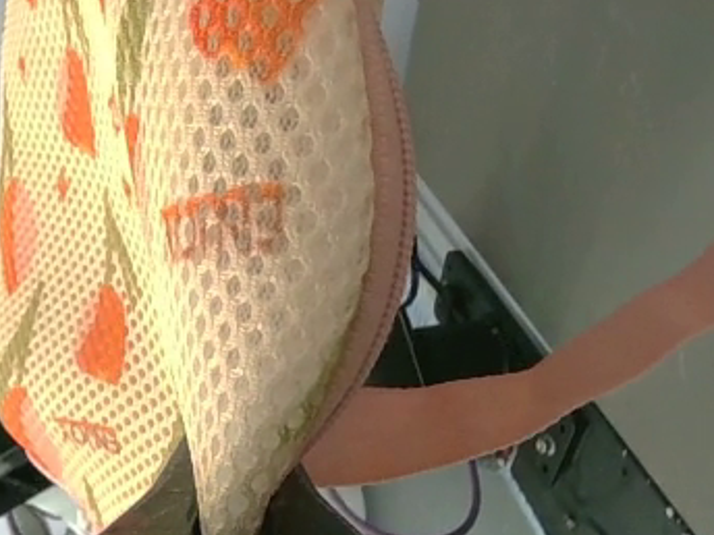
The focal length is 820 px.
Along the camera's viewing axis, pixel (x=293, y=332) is 8.4 cm out.
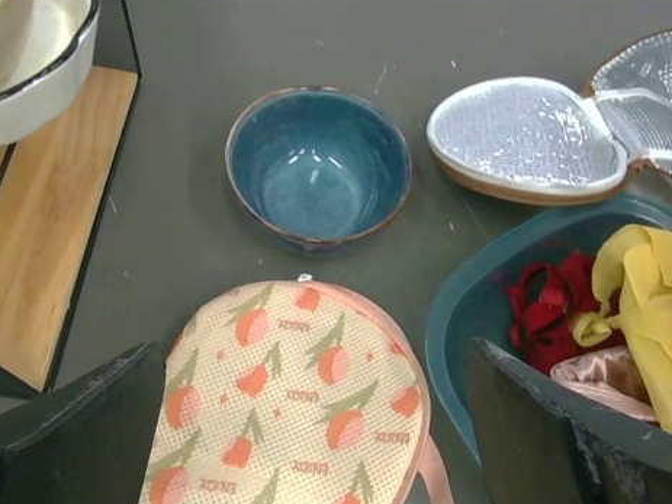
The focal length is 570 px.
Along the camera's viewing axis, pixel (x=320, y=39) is 57.4 cm out.
